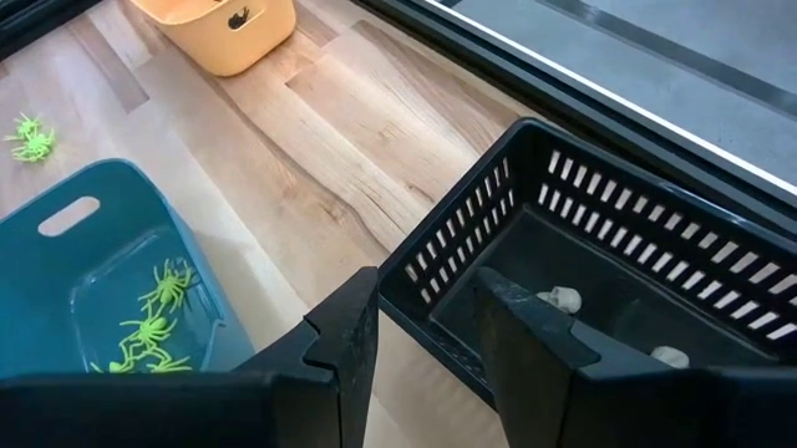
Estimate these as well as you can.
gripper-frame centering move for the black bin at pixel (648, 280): right by 4.3 in; down by 1.5 in
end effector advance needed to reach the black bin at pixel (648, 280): 2.9 in
